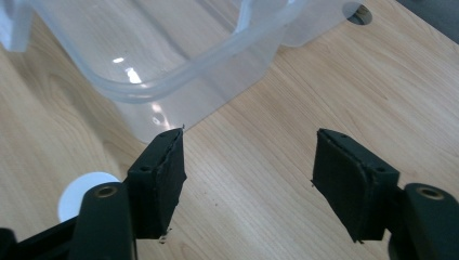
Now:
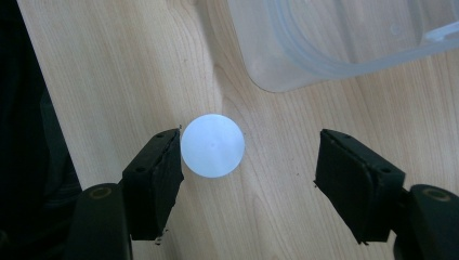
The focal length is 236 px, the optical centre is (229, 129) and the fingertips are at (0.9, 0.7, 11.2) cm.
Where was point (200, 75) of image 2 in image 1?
[92, 155]
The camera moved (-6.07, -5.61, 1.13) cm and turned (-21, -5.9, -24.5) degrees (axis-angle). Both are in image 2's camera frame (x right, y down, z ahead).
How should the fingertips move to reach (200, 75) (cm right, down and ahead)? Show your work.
Match in image 1: (92, 155)
Lens distortion: small
Without the rotation = (92, 155) rotated by (21, 5.9, 24.5) degrees = (134, 14)
Parallax in x = 134 - 200 = -66 px
Pixels from centre = 134 - 229 = -95 px
Depth = (focal length × move right - pixels from centre × move ahead) / parallax = (236 × (-6.07) - (-95) × 1.13) / (-66) = (-1432.52 - (-107.35)) / (-66) = -1325.17 / (-66) = 20.1 cm
Right of the camera = (x - centre x) × depth / focal length = (200 - 229) × 20.1 / 236 = -2.5 cm
Down from the camera = (y - centre y) × depth / focal length = (75 - 129) × 20.1 / 236 = -4.6 cm
Offset = (right, down, depth) - fingertips = (-2.5, -4.6, 20.1) - (0.9, 0.7, 11.2) = (-3.4, -5.3, 8.9) cm
Between the fingers? no
